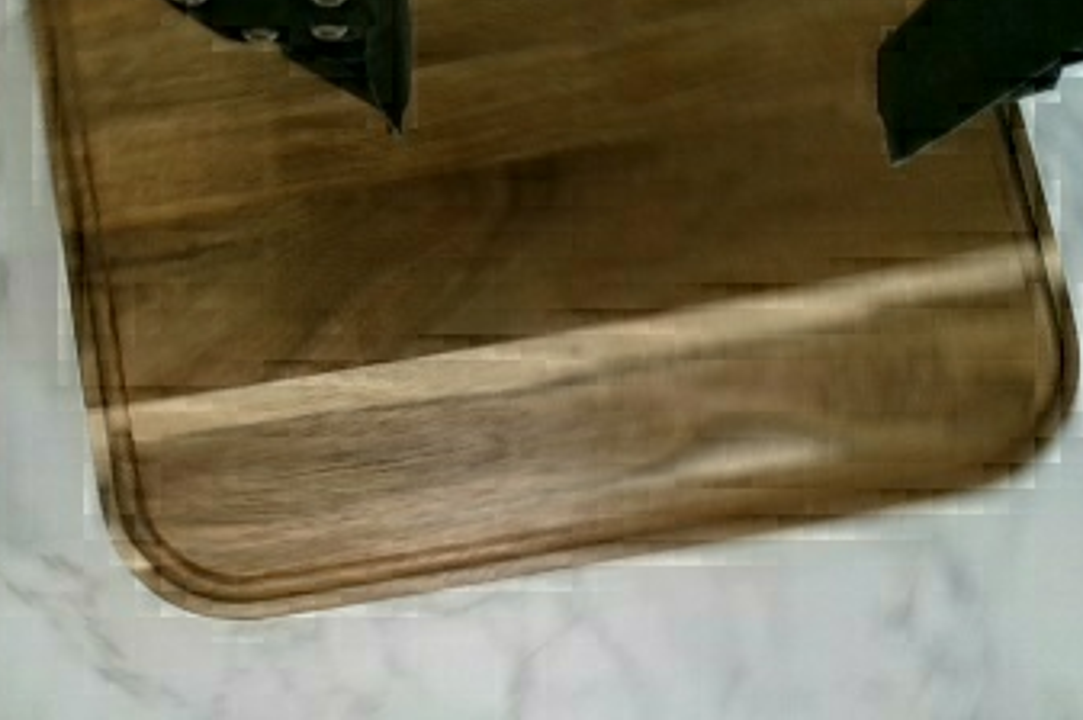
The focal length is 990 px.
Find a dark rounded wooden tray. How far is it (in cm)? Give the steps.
Location: (554, 384)
Edge pixels: (69, 282), (1065, 282)
Apparent span = 1065 − 69 = 996 px
True span ≈ 40.4 cm
Depth = focal length × true span / apparent span = 990 × 40.4 / 996 = 40.2 cm
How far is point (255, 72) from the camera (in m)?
0.409
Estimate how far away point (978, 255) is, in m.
0.407
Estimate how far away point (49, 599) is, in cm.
38.9
